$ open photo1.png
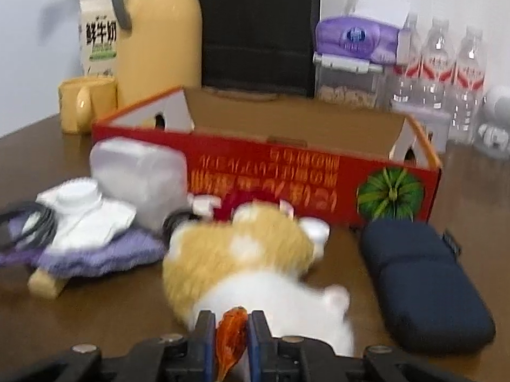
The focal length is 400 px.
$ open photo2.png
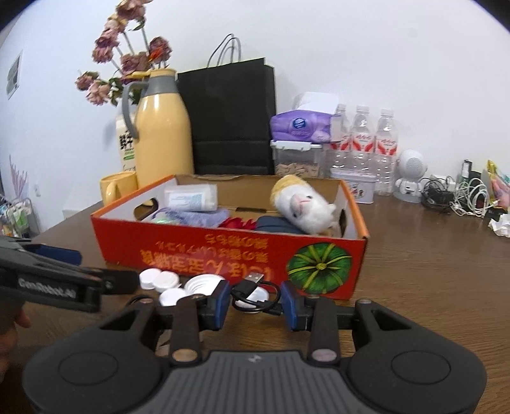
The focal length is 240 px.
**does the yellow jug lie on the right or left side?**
Left.

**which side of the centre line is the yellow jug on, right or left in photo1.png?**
Left.

